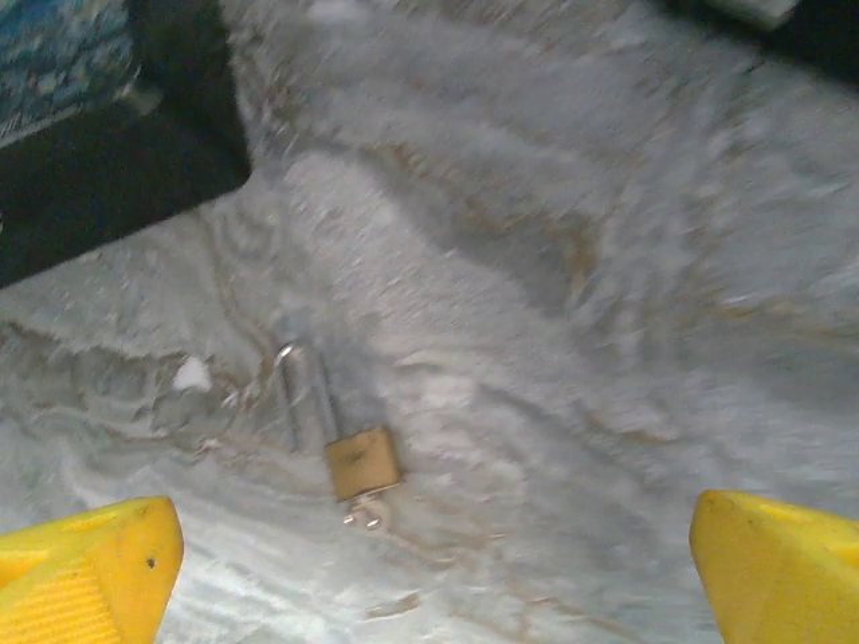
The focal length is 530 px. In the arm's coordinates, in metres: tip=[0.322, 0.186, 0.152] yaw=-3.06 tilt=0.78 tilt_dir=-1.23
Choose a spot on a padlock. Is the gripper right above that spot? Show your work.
Padlock: pixel (363, 459)
Going straight down, the gripper lands at: (515, 499)
Offset right in the image ≈ -0.063 m
Offset up in the image ≈ 0.017 m
Image right, in the arm's axes = (cos(yaw), sin(yaw)) = (cos(-3.06), sin(-3.06)) = (-0.997, -0.082)
Image up, in the arm's axes = (-sin(yaw), cos(yaw)) = (0.082, -0.997)
Move = offset right × image right + offset up × image up = -0.063 × (-0.997, -0.082) + 0.017 × (0.082, -0.997) = (0.064, -0.012) m
Goal = tip + move = (0.322, 0.186) + (0.064, -0.012) = (0.386, 0.174) m
Distance to move = √(0.064² + (-0.012)²) = 0.065 m
Lined up (within 0.02 m)? 0.065 ≥ 0.02, so no
